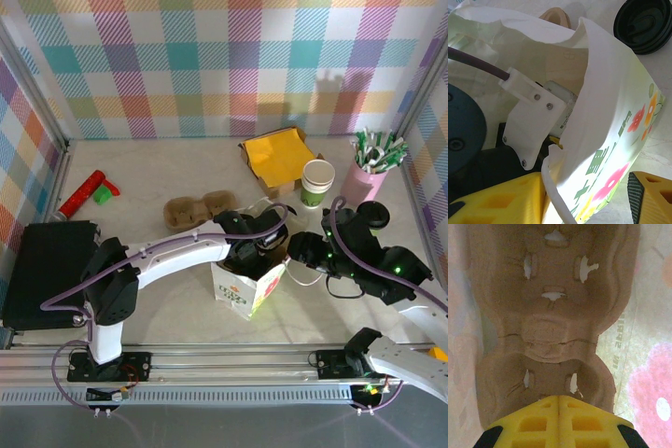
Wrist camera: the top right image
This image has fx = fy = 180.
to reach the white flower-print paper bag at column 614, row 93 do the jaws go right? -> Yes.
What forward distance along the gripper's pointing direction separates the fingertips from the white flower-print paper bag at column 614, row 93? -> Close to 21 millimeters.
